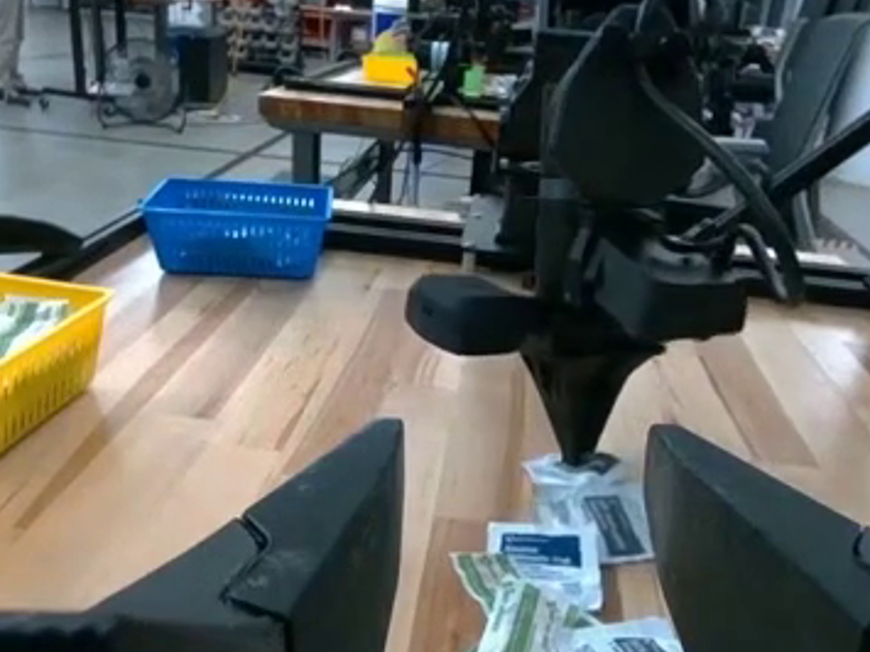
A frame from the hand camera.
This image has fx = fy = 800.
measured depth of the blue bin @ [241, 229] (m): 0.659
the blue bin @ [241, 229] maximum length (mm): 144
